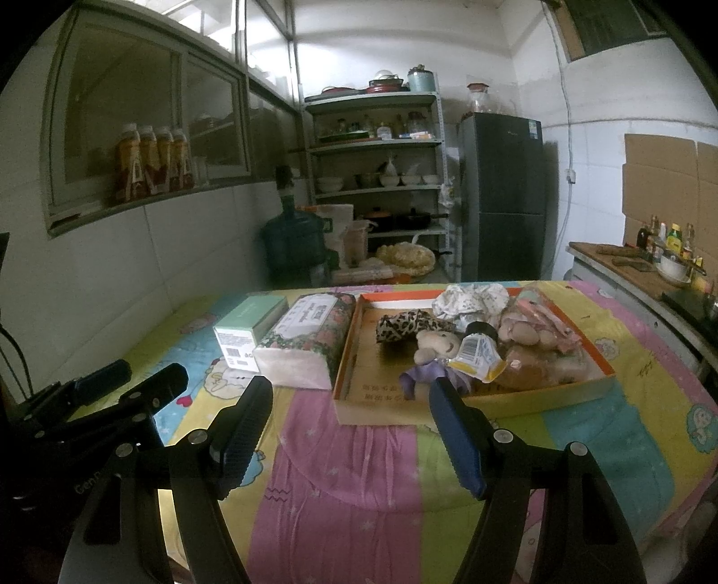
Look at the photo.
Prompt: Depth to the orange-rimmed cardboard tray at (x=557, y=395), please. (in cm)
Response: About 20.0 cm

Prompt: The white crumpled cloth at (x=471, y=296) is how far from the camera (cm)?
Response: About 28.9 cm

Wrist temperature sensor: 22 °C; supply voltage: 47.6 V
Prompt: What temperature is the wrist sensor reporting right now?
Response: It reads 22 °C.

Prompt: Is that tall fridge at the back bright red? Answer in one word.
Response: Grey

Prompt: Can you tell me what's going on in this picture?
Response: Robot grippers reach over a table with a colourful cloth, holding a shallow box of assorted items, in a kitchen with shelves and a fridge behind.

Prompt: What's the additional depth of the green box at (x=249, y=325) compared with the point at (x=413, y=471) (cm)?
Response: About 11.4 cm

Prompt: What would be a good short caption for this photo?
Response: A robot at work over a cheerful tablecloth in a lived-in kitchen.

Prompt: Length of the straight line joining the floral tissue pack at (x=310, y=337) and the small plush doll at (x=435, y=346) (cm)?
Response: About 13.1 cm

